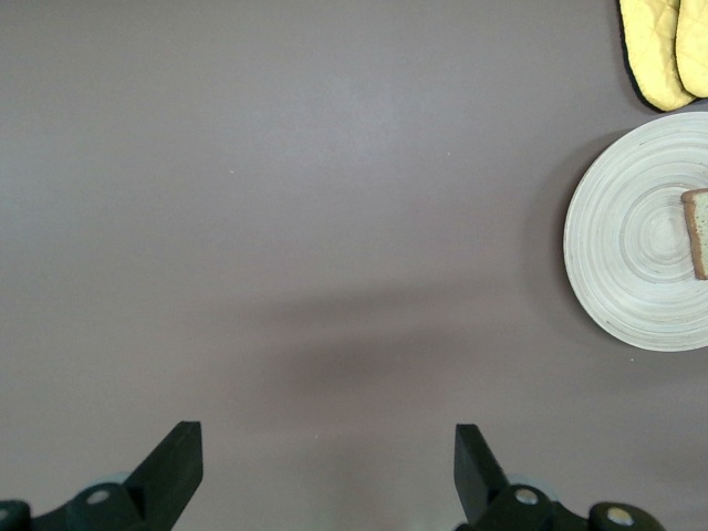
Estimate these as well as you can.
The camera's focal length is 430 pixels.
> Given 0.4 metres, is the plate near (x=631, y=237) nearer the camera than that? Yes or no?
No
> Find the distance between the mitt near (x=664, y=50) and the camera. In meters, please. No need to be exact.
0.51 metres
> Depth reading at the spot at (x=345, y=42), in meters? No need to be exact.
0.52 metres
